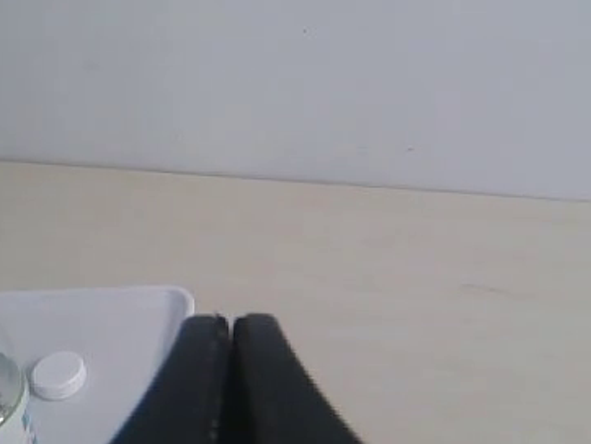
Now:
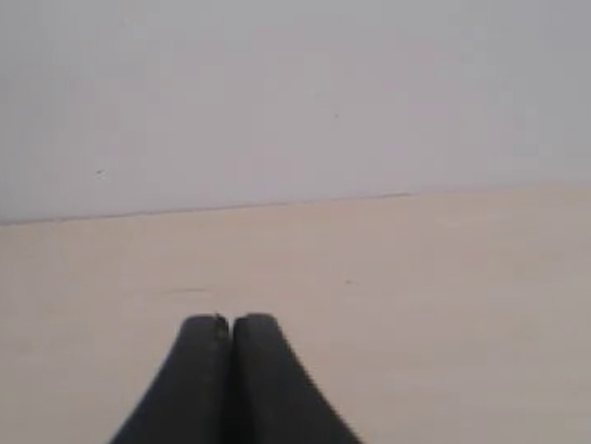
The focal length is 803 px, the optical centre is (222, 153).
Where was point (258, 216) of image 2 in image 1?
[556, 221]
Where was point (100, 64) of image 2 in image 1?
[416, 64]
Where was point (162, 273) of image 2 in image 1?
[454, 272]
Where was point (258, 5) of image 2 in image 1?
[586, 23]
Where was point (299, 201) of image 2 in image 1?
out of view
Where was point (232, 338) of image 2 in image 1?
on the gripper
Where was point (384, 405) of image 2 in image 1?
out of view
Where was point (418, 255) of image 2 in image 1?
out of view
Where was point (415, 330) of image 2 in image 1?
out of view
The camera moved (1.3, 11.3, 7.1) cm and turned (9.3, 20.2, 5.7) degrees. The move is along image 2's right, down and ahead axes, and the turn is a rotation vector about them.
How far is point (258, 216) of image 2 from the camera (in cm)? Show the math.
Match in image 1: (556, 221)
Lens distortion: small
Without the rotation = (556, 221) rotated by (-9.3, -20.2, -5.7) degrees = (270, 327)
Disparity in y = 327 - 216 = 111 px
Pixels from centre = 327 - 153 = 174 px
Depth = (focal length * move down - pixels from centre * move ahead) / disparity = (803 * 11.3 - 174 * 7.1) / 111 = (9073.9 - 1235.4) / 111 = 7838.5 / 111 = 70.6 cm
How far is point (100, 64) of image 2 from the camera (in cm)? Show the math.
Match in image 1: (416, 64)
Lens distortion: small
Without the rotation = (416, 64) rotated by (-9.3, -20.2, -5.7) degrees = (125, 192)
Disparity in y = 192 - 64 = 128 px
Pixels from centre = 192 - 153 = 39 px
Depth = (focal length * move down - pixels from centre * move ahead) / disparity = (803 * 11.3 - 39 * 7.1) / 128 = (9073.9 - 276.9) / 128 = 8797 / 128 = 68.7 cm
